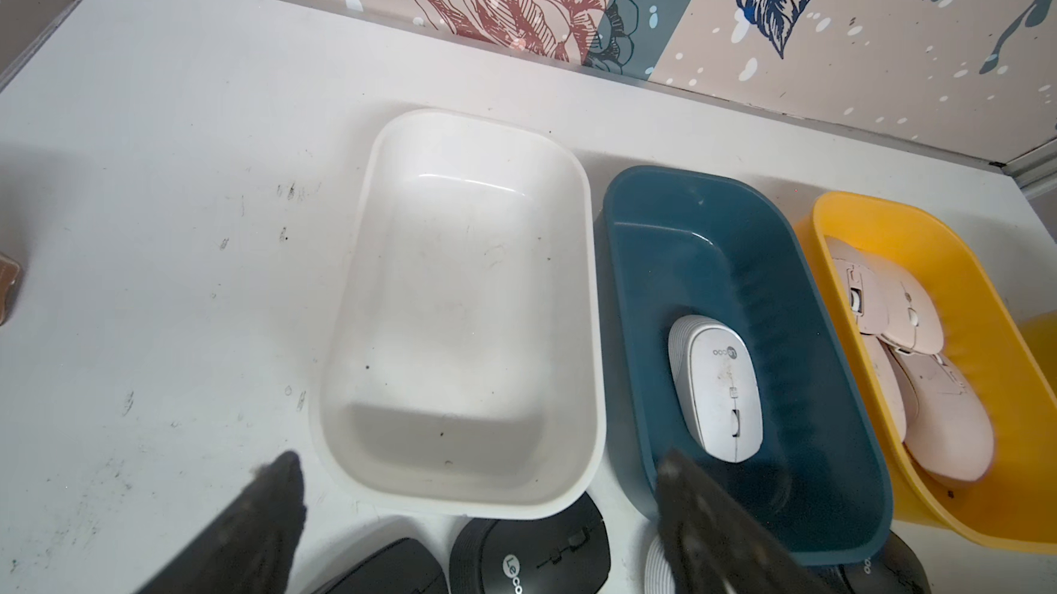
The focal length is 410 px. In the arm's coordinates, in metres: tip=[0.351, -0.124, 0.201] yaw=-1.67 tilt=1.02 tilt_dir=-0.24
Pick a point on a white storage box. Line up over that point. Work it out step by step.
White storage box: at (458, 408)
Where the gripper would land: (420, 481)
Offset right in the picture ≈ 0.028 m
Offset up in the picture ≈ 0.042 m
Picture right, in the arm's axes = (cos(yaw), sin(yaw)) = (cos(-1.67), sin(-1.67)) = (-0.099, -0.995)
Picture up, in the arm's axes = (-sin(yaw), cos(yaw)) = (0.995, -0.099)
Move = offset right × picture right + offset up × picture up = 0.028 × (-0.099, -0.995) + 0.042 × (0.995, -0.099) = (0.039, -0.032) m
New position = tip + move = (0.351, -0.124) + (0.039, -0.032) = (0.390, -0.156) m
Length of the move = √(0.039² + (-0.032)²) = 0.050 m
Already lined up (within 0.02 m)? 0.050 ≥ 0.02, so no
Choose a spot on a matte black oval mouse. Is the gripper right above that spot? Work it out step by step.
Matte black oval mouse: at (886, 581)
Where the gripper would land: (420, 481)
Offset right in the picture ≈ 0.296 m
Offset up in the picture ≈ -0.051 m
Picture right, in the arm's axes = (cos(yaw), sin(yaw)) = (cos(-1.67), sin(-1.67)) = (-0.099, -0.995)
Picture up, in the arm's axes = (-sin(yaw), cos(yaw)) = (0.995, -0.099)
Move = offset right × picture right + offset up × picture up = 0.296 × (-0.099, -0.995) + (-0.051) × (0.995, -0.099) = (-0.080, -0.289) m
New position = tip + move = (0.351, -0.124) + (-0.080, -0.289) = (0.271, -0.413) m
Length of the move = √((-0.080)² + (-0.289)²) = 0.300 m
Lined up (within 0.02 m)? 0.300 ≥ 0.02, so no
